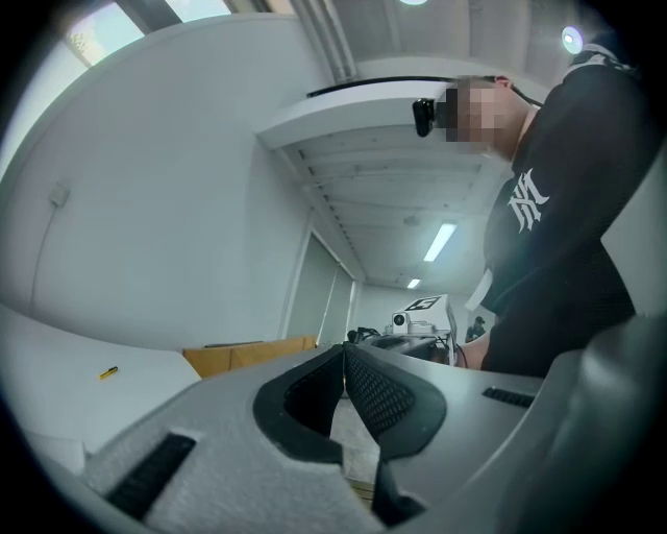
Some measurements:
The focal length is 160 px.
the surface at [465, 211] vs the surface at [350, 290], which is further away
The surface at [350, 290]
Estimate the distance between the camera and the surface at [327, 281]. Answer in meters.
3.14m
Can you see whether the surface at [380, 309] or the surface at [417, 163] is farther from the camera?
The surface at [380, 309]
